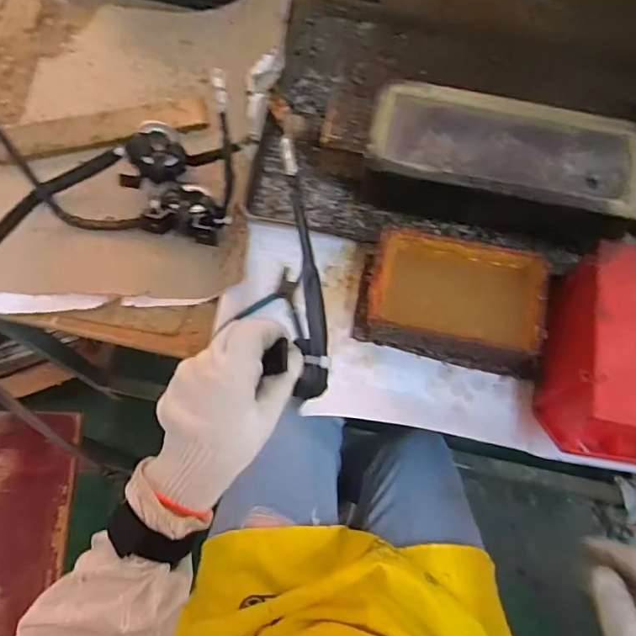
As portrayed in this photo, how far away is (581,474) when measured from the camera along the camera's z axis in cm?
130.9

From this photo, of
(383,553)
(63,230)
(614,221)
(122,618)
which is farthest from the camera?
(63,230)

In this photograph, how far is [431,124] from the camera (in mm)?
670

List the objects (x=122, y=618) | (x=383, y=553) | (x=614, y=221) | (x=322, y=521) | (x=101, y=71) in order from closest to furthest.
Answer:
(x=122, y=618) → (x=383, y=553) → (x=322, y=521) → (x=614, y=221) → (x=101, y=71)

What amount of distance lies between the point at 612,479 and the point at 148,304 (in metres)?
1.312

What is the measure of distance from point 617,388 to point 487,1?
0.691 meters

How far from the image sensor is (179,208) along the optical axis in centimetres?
66.4

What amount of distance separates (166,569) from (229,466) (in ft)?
0.275

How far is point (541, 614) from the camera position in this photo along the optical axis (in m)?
1.363

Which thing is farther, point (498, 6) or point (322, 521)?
point (498, 6)

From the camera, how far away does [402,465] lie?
2.117 ft

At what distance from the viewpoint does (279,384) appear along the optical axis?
1.134 ft

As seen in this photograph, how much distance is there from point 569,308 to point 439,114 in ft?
0.991

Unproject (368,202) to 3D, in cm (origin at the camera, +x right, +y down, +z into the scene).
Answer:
(7.1, -15.2, 70.6)

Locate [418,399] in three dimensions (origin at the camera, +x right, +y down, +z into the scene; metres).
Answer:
(0.125, 0.104, 0.588)

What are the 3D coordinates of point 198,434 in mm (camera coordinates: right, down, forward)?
(-79, 80, 315)

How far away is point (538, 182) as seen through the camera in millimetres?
616

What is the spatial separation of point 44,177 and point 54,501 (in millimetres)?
453

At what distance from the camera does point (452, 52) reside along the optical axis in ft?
2.782

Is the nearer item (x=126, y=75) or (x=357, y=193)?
(x=357, y=193)

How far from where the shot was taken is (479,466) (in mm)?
1203

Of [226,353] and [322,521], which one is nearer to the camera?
[226,353]

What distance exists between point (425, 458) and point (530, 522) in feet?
3.300
